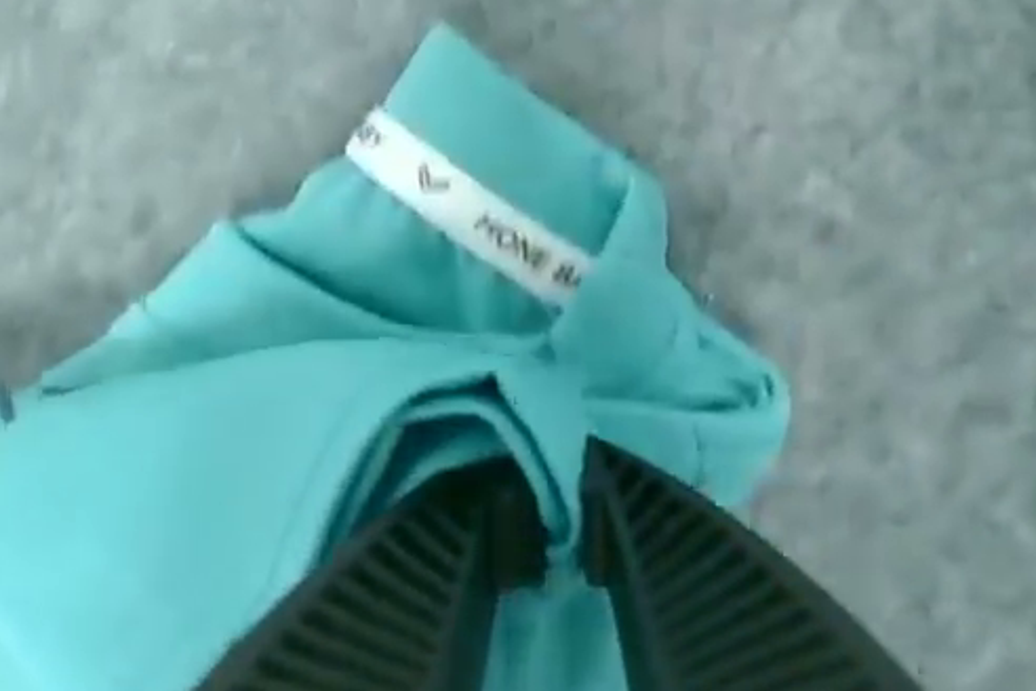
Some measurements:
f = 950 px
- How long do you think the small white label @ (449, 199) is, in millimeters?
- 44 millimeters.
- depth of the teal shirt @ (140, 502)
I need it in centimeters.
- 12.3 centimeters.
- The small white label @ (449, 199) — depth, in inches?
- 6.0 inches.
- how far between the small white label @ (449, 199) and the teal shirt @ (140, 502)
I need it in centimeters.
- 6.2 centimeters.
